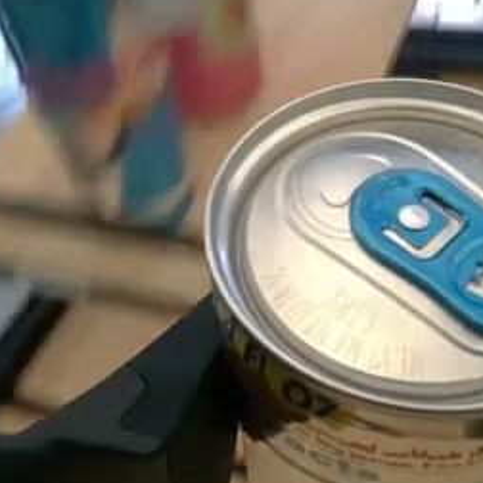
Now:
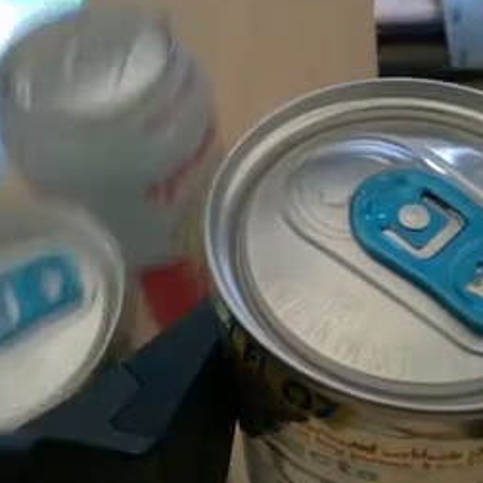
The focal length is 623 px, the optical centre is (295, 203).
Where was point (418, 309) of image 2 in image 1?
moved
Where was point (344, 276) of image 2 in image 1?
moved
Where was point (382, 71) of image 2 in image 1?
[447, 63]
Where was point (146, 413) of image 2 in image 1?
on the gripper
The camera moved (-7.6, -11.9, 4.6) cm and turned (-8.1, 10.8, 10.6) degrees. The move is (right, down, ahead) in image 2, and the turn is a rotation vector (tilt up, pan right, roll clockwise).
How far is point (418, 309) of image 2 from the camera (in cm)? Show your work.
In image 1: it moved, so can't triangulate
Depth by eye ≈ 7.5 cm
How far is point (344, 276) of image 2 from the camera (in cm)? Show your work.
In image 1: it moved, so can't triangulate
Depth by eye ≈ 7.8 cm
